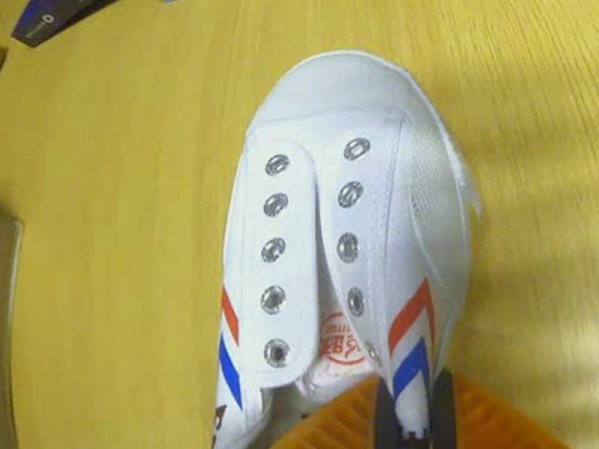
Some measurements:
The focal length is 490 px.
What's the depth of the white shoe located at <347, 226> in this frame? In mm, please. Just the number. -> 146
what depth is the spot at pixel <551, 259> at
In mm, please. Just the number. -> 204
I want to know how far the spot at pixel <147, 288> is from the camera. In mm, please. Just the number. -> 316
Tell me the distance from the viewpoint to the spot at pixel <509, 210>. In mm, please. Just the number. -> 220
For the log: distance between the spot at pixel <471, 294> and the white shoe located at <347, 226>? In mm, please. Just the number. -> 103
